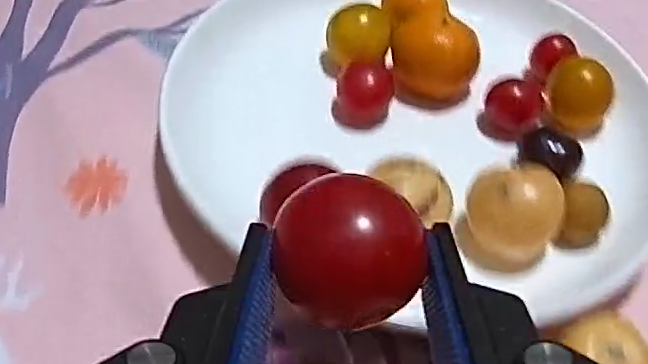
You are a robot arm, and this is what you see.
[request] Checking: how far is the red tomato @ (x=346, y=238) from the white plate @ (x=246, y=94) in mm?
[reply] The distance separating the red tomato @ (x=346, y=238) and the white plate @ (x=246, y=94) is roughly 217mm.
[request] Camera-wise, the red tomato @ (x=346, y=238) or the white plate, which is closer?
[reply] From the camera's viewpoint, the closer of the red tomato @ (x=346, y=238) and the white plate is the red tomato.
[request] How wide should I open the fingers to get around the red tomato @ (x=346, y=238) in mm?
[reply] The estimated width of the red tomato @ (x=346, y=238) is 28mm.
